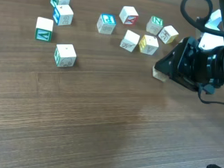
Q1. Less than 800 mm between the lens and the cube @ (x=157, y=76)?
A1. yes

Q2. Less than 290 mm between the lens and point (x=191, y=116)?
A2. no

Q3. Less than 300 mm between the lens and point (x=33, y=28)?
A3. no

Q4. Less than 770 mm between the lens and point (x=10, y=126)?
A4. yes

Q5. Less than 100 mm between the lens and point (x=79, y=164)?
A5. no

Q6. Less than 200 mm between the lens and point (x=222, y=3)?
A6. no

